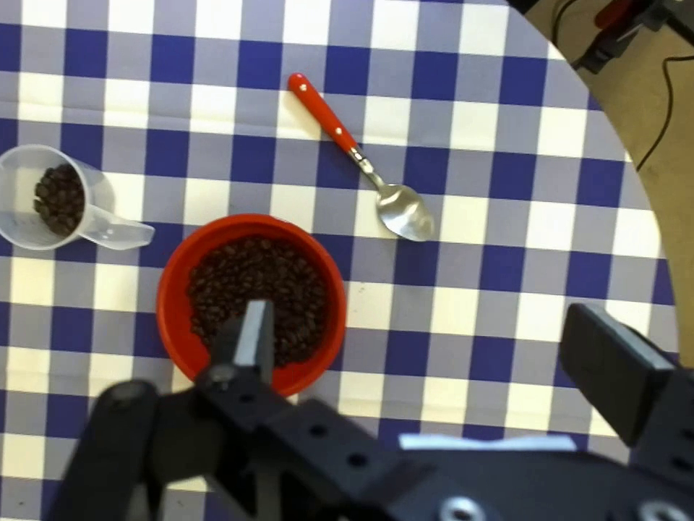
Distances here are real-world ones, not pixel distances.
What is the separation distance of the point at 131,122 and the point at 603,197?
444mm

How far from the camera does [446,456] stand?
9.6 centimetres

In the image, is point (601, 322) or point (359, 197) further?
point (359, 197)

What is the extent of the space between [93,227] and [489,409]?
1.285 ft

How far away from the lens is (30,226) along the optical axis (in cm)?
44.3

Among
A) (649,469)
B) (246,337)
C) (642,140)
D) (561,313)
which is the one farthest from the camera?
(642,140)

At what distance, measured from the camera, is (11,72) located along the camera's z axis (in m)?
0.47

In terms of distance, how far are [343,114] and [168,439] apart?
0.42m

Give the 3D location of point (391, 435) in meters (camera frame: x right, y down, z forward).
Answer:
(0.042, 0.168, 0.514)

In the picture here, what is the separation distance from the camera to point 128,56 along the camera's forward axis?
0.48 metres

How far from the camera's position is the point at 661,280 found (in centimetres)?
51.8

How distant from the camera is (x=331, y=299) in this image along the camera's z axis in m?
0.47

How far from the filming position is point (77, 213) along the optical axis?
1.527 feet

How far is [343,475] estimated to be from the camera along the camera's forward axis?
8.2cm

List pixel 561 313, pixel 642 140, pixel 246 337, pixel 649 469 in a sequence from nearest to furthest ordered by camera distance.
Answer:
1. pixel 649 469
2. pixel 246 337
3. pixel 561 313
4. pixel 642 140

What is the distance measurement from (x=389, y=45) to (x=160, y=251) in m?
0.28

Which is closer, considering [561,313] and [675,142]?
[561,313]

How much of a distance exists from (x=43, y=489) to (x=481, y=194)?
0.51 metres

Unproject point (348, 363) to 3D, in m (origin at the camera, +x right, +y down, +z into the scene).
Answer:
(0.001, 0.098, 0.507)

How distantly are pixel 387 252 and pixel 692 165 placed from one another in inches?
44.82

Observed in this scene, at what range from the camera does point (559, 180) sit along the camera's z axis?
50.6 cm

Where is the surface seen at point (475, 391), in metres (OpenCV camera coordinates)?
(0.122, 0.126, 0.516)

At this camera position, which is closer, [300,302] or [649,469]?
[649,469]
